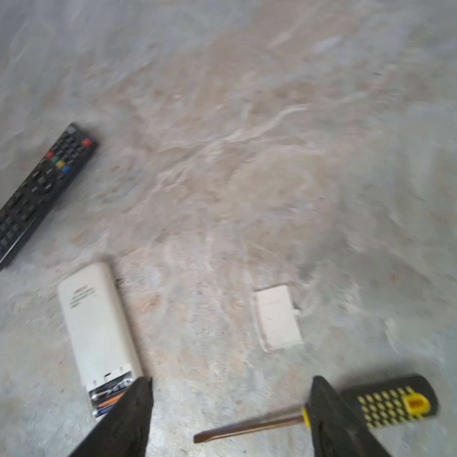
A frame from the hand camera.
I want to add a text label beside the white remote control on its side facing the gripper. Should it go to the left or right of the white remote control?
right
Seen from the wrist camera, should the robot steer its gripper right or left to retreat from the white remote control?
right
